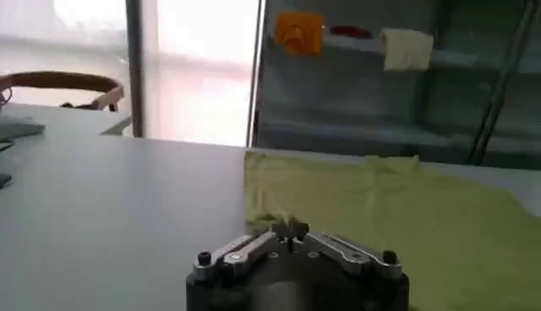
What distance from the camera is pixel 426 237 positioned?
1.235ft

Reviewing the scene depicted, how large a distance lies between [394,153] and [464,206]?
4.038ft

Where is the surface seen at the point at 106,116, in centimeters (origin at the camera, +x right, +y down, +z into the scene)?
(-43.9, -11.4, 73.9)

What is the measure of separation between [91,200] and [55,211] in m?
0.04

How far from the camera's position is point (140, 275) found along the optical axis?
0.26 metres

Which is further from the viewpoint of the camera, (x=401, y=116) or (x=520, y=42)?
(x=401, y=116)

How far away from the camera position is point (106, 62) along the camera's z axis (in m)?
1.60

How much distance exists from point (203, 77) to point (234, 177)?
130.7 cm

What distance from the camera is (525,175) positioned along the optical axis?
0.69 meters

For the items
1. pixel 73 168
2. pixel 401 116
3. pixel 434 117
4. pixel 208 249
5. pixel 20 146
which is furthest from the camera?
pixel 401 116

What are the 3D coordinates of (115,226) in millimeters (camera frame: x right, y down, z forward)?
(-181, 79, 321)

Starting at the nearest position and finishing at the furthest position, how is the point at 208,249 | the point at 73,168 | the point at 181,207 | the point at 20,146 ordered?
1. the point at 208,249
2. the point at 181,207
3. the point at 73,168
4. the point at 20,146

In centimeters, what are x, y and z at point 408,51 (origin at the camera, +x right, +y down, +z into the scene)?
(55.0, -43.2, 111.0)

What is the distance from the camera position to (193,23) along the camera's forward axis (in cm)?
153.7

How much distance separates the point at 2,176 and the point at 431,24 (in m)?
1.77

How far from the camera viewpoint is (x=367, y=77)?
1.49 meters

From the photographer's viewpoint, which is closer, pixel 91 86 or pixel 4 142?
pixel 4 142

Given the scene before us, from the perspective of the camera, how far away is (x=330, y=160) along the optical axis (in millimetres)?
623

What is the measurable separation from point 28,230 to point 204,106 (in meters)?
1.46

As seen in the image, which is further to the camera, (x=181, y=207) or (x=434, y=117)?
(x=434, y=117)

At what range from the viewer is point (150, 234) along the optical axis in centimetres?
31.6

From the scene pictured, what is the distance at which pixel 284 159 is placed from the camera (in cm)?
58.7

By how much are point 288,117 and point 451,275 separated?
3.304 feet
